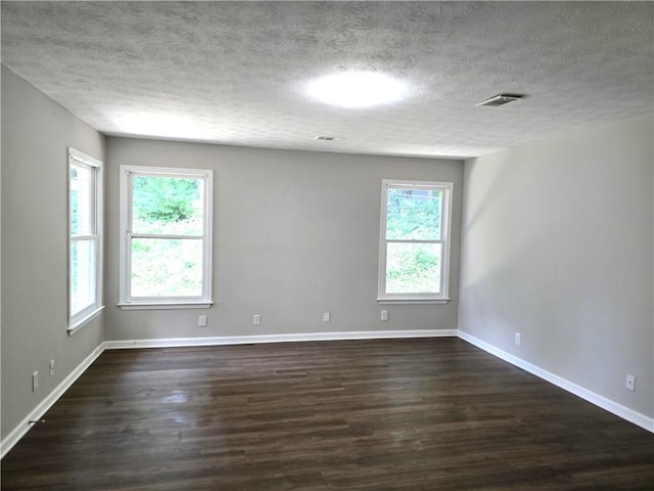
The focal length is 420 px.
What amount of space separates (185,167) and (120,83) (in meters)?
2.04

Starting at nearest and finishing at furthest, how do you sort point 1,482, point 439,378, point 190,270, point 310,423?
point 1,482, point 310,423, point 439,378, point 190,270

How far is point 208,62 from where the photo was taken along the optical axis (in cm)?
224

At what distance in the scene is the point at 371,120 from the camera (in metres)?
3.41

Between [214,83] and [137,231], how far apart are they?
2600 mm

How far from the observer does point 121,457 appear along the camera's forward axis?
8.16ft

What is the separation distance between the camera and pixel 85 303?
404 cm

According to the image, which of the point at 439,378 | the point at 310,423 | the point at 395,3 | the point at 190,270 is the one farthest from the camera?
the point at 190,270

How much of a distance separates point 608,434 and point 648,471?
446mm

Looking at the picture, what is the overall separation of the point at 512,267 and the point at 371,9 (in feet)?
11.7

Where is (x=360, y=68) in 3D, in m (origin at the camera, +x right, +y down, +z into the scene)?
(0.18, -0.96, 2.25)

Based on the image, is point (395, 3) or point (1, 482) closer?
point (395, 3)

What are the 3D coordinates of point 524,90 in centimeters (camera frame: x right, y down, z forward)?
(122, -96, 257)

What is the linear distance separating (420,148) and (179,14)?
11.0 ft

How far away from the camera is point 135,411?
309 cm

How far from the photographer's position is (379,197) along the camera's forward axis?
5.20m

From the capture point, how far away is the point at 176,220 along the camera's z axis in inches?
184

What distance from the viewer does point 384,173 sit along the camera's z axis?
5.19 metres

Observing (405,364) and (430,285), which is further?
(430,285)

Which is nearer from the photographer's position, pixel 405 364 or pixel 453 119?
pixel 453 119

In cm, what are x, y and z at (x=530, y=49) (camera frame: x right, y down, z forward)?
(97, -93, 198)

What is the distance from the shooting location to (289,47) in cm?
201

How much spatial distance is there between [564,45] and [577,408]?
2.81 m
